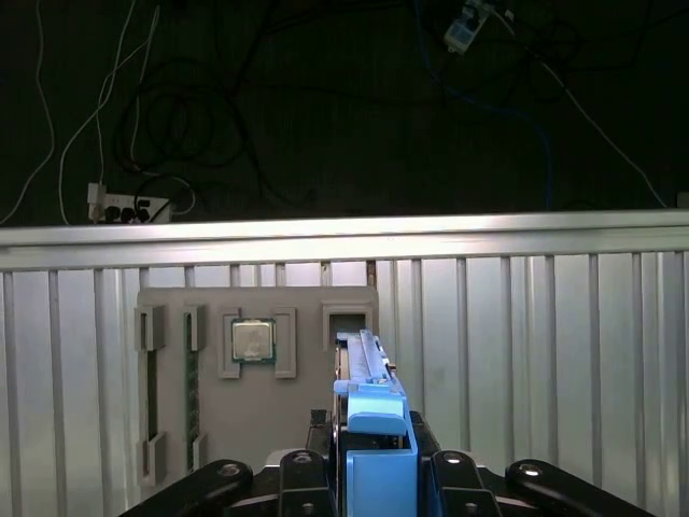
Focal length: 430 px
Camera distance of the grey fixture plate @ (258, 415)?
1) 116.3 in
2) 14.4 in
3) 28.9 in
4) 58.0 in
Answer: 2
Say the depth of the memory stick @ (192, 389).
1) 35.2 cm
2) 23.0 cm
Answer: 1
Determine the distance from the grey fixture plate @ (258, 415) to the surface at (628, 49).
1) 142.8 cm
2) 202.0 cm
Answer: 1
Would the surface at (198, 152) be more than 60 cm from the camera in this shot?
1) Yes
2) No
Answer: 1
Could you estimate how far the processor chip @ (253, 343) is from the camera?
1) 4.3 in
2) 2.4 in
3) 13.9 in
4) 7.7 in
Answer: 3
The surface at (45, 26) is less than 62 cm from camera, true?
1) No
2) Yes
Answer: 1
